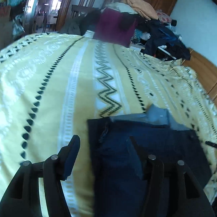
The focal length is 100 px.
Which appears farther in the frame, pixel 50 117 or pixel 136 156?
pixel 50 117

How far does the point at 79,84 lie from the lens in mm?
345

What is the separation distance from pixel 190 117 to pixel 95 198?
26.19 inches

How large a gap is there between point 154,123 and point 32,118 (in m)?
0.372

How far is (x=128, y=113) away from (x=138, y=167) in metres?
0.265

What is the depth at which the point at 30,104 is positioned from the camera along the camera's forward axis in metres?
0.222

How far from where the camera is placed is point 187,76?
0.870 metres

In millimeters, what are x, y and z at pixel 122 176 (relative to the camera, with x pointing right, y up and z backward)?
(30, -138, -176)

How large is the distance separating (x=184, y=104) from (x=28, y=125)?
2.652 ft

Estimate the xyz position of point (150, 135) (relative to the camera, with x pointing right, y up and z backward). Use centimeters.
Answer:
(12.0, -7.5, -26.8)

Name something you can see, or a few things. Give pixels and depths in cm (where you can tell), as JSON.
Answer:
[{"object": "white wall", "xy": [205, 30]}, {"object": "yellow bedspread", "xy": [42, 86], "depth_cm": 27.7}]

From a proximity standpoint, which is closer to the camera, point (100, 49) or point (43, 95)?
point (43, 95)

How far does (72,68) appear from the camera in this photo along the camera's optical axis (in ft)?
1.304

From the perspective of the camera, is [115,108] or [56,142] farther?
[115,108]

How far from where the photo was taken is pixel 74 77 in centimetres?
36.0

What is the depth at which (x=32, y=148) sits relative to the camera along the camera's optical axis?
160mm

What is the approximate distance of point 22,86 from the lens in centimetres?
24.5

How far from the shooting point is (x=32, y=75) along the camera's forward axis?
0.956 feet
